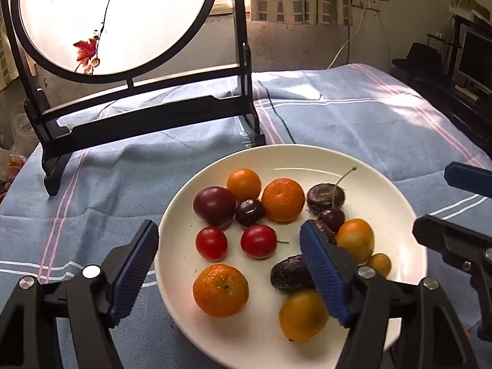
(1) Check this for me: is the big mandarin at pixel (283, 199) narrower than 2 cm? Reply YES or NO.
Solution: NO
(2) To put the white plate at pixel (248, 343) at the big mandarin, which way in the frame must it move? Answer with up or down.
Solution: up
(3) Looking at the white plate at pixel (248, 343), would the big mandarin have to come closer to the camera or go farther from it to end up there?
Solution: closer
